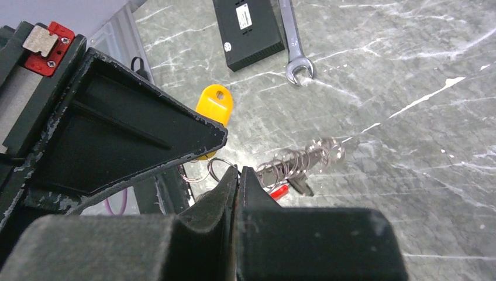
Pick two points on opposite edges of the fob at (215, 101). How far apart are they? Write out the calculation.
Real span ~ 2.1 cm
Edge pixels: (201, 94), (231, 110)
Span in pixels = sqrt((231 - 201)**2 + (110 - 94)**2) = 34 px
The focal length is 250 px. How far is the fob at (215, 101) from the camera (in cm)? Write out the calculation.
Distance from the camera = focal length * real span / span in pixels = 250 * 2.1 / 34 = 15.4 cm
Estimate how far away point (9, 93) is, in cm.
8.3
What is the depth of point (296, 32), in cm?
41.9
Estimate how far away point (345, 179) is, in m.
0.355
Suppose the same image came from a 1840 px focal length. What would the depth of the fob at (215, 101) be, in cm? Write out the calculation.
Distance from the camera = focal length * real span / span in pixels = 1840 * 2.1 / 34 = 113.6 cm
